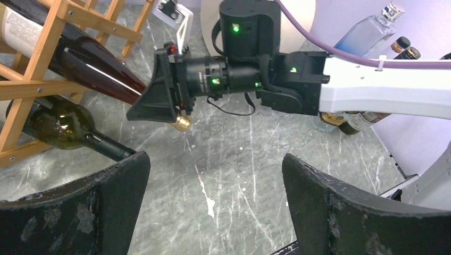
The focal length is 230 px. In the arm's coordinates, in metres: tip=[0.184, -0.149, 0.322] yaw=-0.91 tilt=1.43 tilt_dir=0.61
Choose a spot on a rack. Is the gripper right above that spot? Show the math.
Rack: at (25, 86)
Where the gripper would land: (159, 222)
Gap right in the image ≈ -0.194 m
Gap up in the image ≈ 0.118 m
Image right, in the arm's axes = (cos(yaw), sin(yaw)) = (cos(-0.91), sin(-0.91)) = (0.614, -0.790)
Image up, in the arm's axes = (-sin(yaw), cos(yaw)) = (0.790, 0.614)
Move = gap right · image right + gap up · image up = -0.194 · (0.614, -0.790) + 0.118 · (0.790, 0.614) = (-0.026, 0.226) m
New position = tip + move = (0.184, -0.149) + (-0.026, 0.226) = (0.158, 0.077) m
Length of the move = √((-0.026)² + 0.226²) = 0.227 m
Lined up (within 0.02 m)? 0.227 ≥ 0.02, so no
